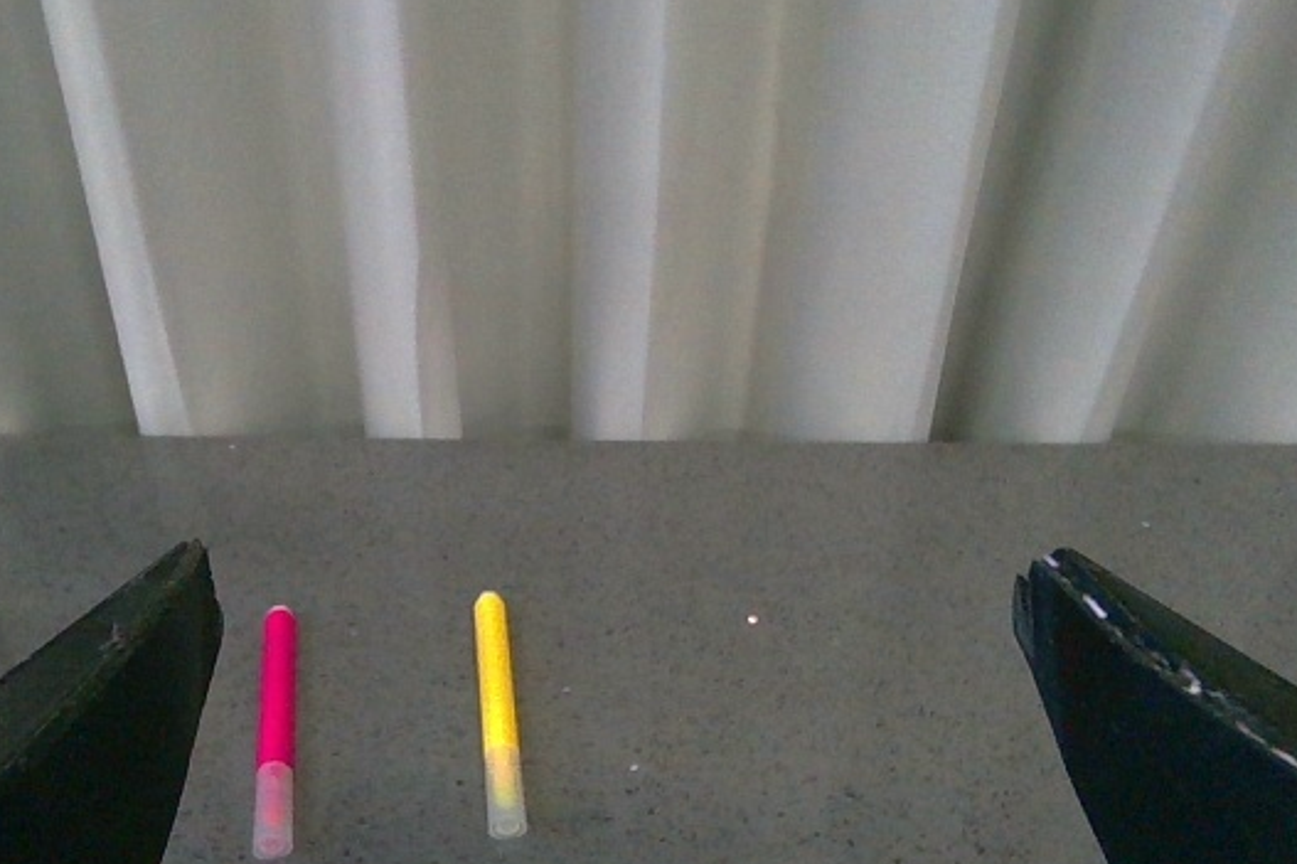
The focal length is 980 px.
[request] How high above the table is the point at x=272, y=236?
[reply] 0.125 m
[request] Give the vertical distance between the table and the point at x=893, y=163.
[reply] 0.184 m
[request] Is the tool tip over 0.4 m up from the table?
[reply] no
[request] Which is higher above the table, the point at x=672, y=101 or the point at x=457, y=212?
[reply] the point at x=672, y=101
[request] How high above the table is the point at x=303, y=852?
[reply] 0.000 m
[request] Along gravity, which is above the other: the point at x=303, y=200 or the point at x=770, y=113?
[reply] the point at x=770, y=113
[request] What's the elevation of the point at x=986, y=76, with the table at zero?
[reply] 0.238 m
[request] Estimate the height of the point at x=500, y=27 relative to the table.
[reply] 0.257 m
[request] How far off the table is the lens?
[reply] 0.357 m
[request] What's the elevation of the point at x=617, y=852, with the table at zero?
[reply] 0.000 m
